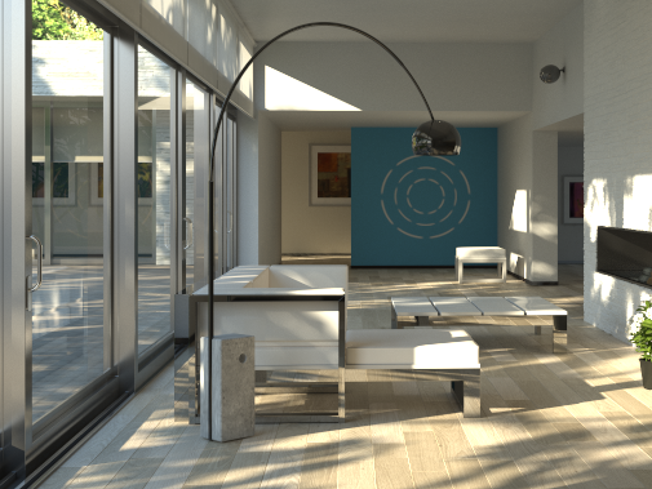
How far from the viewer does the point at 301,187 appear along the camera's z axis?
21.6 meters

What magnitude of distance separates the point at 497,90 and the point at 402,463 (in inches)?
390

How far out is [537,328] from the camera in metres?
9.26

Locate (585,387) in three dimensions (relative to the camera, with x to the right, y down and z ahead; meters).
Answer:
(1.53, 0.85, 6.71)

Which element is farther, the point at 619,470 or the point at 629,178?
the point at 629,178

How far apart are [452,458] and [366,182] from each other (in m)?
12.9

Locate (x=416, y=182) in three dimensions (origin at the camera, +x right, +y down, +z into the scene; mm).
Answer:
(1403, -961, 17684)

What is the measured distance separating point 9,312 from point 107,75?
213cm

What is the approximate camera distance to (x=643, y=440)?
207 inches

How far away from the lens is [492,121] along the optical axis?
16278 millimetres

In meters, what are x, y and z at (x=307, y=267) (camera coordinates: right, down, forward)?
(-0.12, 0.16, 7.83)

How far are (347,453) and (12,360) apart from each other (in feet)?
4.83

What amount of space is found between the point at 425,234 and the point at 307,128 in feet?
8.21

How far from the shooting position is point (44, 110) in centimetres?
522

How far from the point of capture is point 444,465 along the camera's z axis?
4.85 metres

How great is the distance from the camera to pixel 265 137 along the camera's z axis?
15.4m

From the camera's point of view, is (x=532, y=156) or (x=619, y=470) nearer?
(x=619, y=470)

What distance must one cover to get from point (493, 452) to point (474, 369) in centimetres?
81

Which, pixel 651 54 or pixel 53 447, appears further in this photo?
pixel 651 54

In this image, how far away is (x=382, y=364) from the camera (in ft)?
19.2

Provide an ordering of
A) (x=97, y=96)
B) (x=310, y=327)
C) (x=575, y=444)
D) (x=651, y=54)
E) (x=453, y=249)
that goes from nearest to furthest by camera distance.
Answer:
(x=575, y=444), (x=310, y=327), (x=97, y=96), (x=651, y=54), (x=453, y=249)

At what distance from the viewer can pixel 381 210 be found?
17.7m

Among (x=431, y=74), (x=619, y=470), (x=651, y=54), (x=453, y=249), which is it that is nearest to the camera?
(x=619, y=470)
